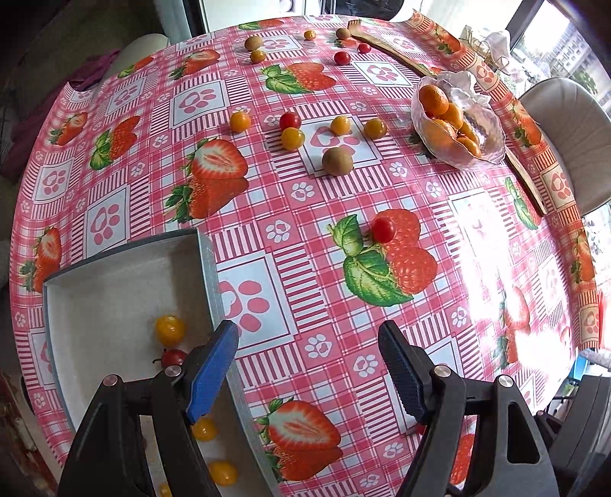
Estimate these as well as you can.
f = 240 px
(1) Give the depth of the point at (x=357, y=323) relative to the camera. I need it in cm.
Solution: Roughly 18 centimeters
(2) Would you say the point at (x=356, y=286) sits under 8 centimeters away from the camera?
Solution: No
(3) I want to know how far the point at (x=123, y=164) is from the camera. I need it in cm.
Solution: Roughly 19 centimeters
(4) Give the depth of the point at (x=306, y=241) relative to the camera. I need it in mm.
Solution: Roughly 186 millimeters
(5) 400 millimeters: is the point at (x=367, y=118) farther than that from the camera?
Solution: No
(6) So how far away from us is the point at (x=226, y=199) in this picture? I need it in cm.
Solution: Roughly 19 centimeters
